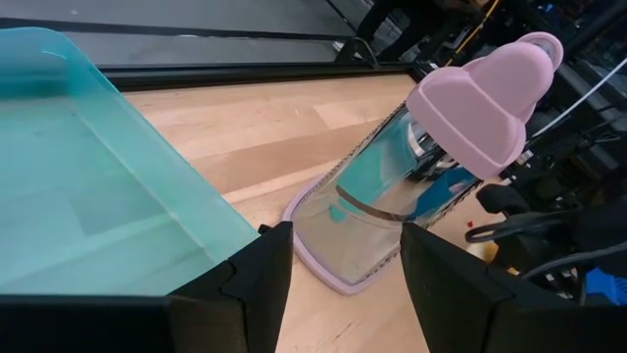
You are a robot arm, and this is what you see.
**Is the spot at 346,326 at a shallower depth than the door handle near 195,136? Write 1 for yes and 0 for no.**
I don't see any door handle in this image.

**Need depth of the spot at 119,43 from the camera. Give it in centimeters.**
About 155.4 cm.

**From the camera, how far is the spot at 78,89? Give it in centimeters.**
Somewhere near 27.7 cm.

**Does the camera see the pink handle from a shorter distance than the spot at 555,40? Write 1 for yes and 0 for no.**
1

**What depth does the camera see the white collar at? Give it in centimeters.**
There isn't a white collar in this view.

